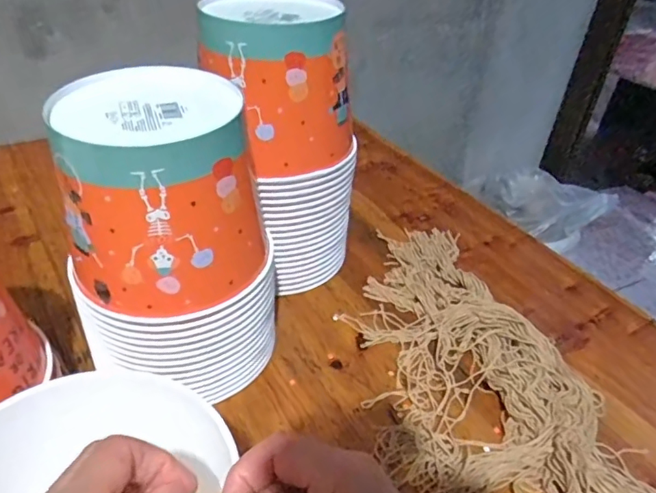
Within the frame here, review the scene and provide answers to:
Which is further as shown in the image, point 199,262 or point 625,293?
point 625,293

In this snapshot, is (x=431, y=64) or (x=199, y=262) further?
(x=431, y=64)

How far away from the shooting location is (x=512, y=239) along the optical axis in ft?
2.191

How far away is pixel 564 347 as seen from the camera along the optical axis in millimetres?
521

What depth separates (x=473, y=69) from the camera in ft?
3.909

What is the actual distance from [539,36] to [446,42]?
0.822 ft

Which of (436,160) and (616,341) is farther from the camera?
(436,160)

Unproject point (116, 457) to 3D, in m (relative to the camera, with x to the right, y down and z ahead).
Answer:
(-0.089, 0.089, 0.218)

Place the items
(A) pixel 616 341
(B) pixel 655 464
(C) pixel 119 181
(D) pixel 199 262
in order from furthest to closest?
(A) pixel 616 341 > (B) pixel 655 464 > (D) pixel 199 262 > (C) pixel 119 181

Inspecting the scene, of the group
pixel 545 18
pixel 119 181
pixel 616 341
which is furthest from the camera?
pixel 545 18

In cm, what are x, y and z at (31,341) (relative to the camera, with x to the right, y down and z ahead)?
(-23.1, 7.4, 40.3)

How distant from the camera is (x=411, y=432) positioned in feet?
1.433

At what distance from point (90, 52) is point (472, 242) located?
624mm

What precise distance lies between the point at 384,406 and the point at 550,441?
13.7 cm

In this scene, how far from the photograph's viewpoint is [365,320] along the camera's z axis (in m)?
0.541

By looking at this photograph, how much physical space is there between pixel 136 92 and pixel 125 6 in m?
0.468

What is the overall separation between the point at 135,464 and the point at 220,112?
23.1 cm

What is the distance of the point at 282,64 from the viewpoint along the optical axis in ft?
1.408

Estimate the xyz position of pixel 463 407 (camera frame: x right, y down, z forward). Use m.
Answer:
(0.121, 0.144, 0.463)

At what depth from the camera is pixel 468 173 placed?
1346mm

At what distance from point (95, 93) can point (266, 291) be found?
8.05 inches

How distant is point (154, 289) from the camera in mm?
366

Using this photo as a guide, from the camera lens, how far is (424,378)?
48.1 cm
